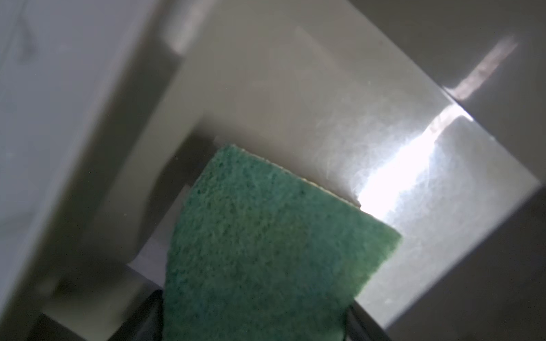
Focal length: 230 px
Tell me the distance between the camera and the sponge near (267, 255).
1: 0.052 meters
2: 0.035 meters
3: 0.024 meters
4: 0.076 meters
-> 4
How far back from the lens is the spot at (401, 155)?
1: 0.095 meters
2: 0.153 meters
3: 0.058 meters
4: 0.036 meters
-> 1
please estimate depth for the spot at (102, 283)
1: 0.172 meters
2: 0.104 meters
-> 2
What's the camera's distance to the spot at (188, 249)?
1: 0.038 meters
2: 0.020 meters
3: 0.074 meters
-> 3
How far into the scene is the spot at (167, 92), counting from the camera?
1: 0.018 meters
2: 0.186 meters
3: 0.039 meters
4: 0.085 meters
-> 4
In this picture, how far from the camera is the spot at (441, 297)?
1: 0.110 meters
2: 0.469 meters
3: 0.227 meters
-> 1
